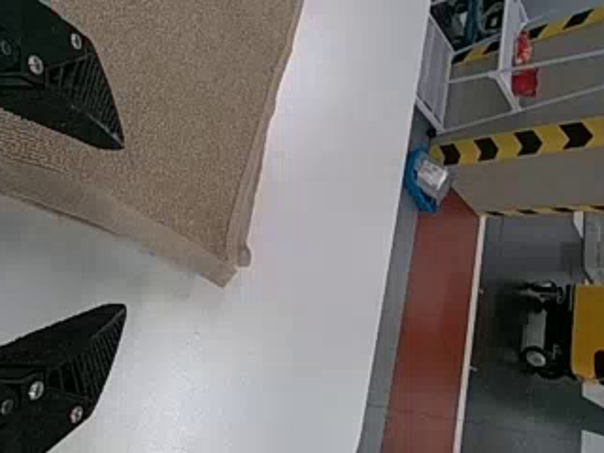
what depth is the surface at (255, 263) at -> 0.32 m
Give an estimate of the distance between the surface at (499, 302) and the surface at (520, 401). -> 0.98 m
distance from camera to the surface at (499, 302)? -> 3.24 m
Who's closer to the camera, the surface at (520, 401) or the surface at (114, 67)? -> the surface at (114, 67)
